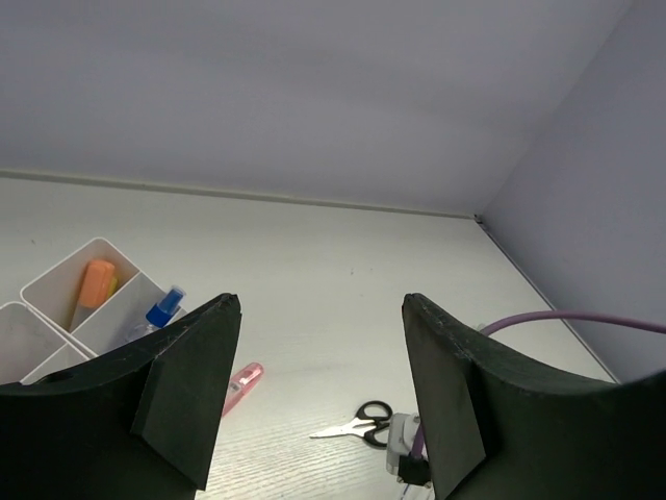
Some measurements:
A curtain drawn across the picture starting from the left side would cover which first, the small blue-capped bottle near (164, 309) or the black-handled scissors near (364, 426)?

the small blue-capped bottle

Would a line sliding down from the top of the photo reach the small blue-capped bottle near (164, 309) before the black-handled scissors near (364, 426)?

yes

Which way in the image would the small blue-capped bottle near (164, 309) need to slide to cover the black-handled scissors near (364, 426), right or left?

right

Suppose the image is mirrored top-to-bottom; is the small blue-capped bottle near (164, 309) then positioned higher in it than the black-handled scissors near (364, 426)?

no

